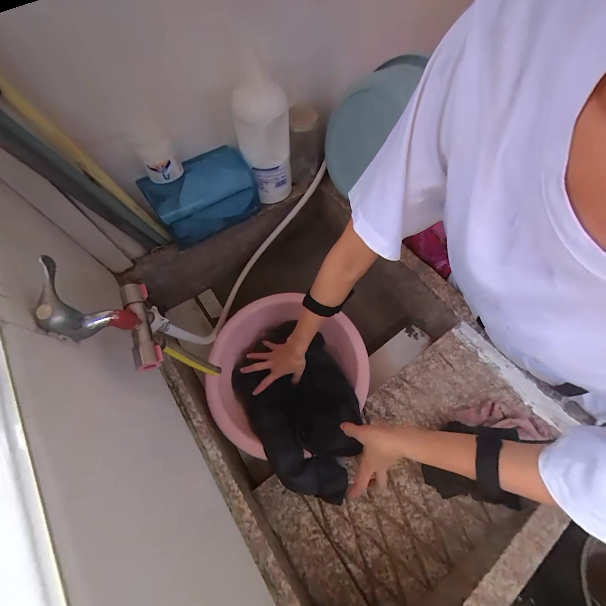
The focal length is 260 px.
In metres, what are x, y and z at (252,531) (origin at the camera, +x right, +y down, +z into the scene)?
(-0.075, 0.337, 0.388)

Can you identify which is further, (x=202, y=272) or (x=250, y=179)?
(x=202, y=272)

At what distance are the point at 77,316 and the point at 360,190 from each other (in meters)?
0.357

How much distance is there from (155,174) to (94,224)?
0.141 meters

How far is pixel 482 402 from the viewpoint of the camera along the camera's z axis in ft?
1.632

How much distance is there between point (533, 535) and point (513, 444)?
0.649ft

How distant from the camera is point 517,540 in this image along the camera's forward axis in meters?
0.394

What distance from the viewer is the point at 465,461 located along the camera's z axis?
336 millimetres

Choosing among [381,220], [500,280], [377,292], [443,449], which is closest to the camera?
[500,280]

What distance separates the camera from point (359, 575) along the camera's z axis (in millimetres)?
450

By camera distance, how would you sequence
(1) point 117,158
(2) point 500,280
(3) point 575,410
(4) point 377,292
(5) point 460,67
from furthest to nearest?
(4) point 377,292 → (1) point 117,158 → (3) point 575,410 → (2) point 500,280 → (5) point 460,67

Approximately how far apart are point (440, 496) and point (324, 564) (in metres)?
0.236

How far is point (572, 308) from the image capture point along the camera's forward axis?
0.203 m

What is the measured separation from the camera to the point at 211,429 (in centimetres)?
52.5

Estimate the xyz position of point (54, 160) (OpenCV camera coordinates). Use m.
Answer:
(-0.351, -0.202, 0.372)

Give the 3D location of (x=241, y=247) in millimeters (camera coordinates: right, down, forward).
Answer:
(-169, -153, 725)

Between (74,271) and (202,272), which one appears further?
(202,272)

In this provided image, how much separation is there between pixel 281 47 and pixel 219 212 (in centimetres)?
31.8

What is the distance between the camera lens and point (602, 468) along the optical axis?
0.767 feet

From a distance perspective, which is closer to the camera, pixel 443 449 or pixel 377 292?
pixel 443 449

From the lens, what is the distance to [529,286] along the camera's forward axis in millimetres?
225

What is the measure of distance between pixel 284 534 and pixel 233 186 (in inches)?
27.07

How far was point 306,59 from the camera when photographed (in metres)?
0.577
